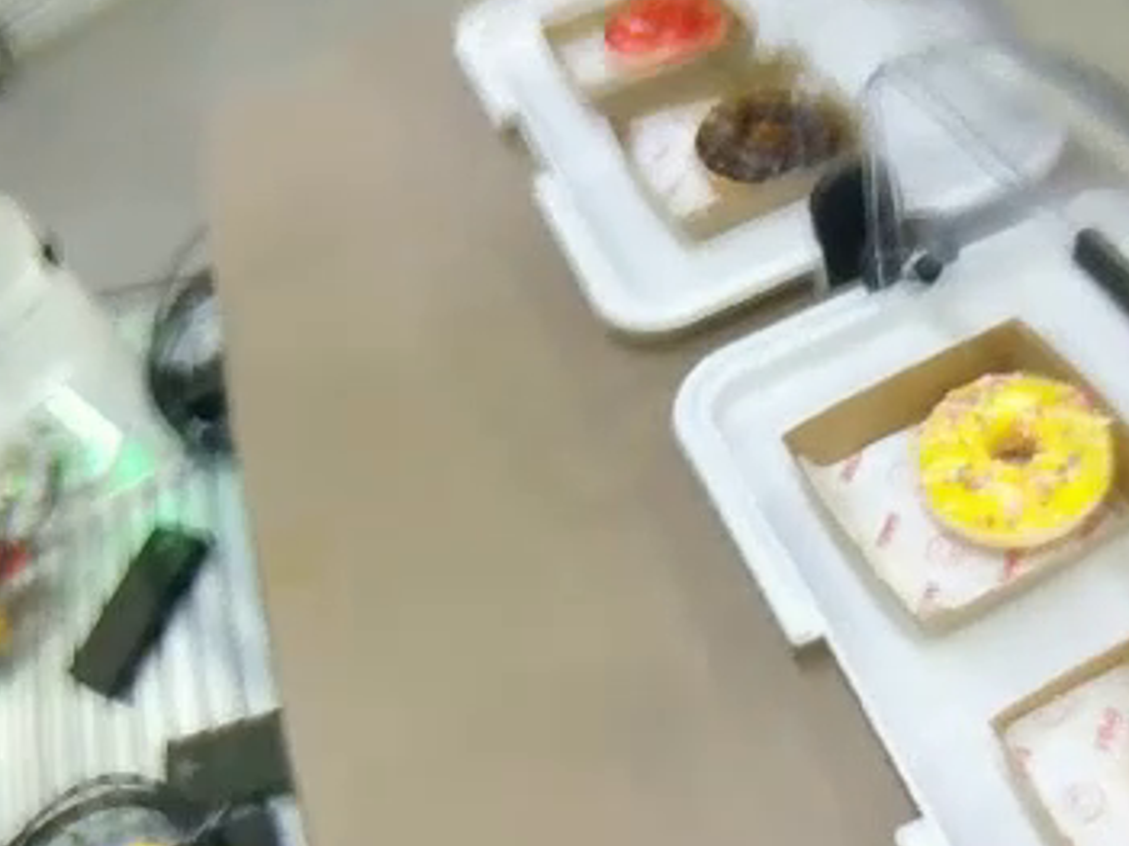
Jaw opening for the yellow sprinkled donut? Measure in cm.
~9.1 centimetres

